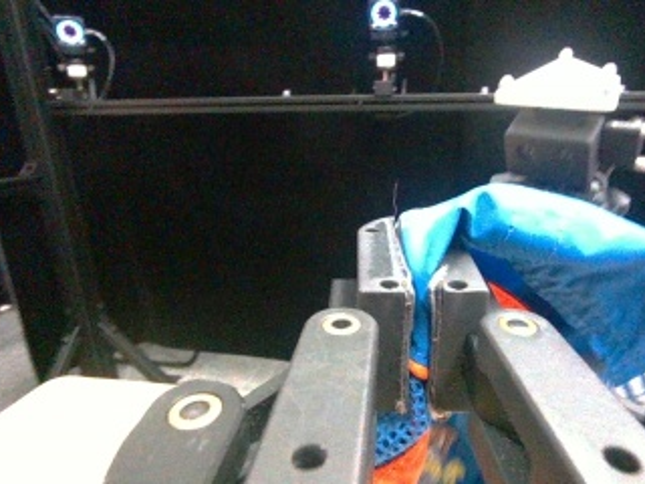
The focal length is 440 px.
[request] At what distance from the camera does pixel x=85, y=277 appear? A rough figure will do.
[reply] Depth: 146 centimetres.
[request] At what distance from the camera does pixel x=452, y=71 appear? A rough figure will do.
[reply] Depth: 114 centimetres.
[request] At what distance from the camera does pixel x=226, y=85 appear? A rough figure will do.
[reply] Depth: 135 centimetres.
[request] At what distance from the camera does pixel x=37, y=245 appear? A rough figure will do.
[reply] Depth: 143 centimetres.
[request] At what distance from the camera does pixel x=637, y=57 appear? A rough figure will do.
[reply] Depth: 101 centimetres.
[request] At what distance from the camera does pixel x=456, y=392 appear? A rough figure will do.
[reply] Depth: 8 centimetres.
